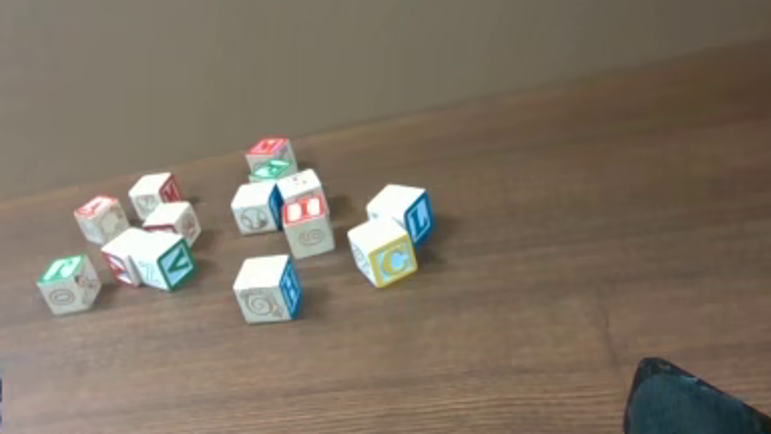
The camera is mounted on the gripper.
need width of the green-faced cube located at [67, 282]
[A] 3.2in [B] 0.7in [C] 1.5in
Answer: C
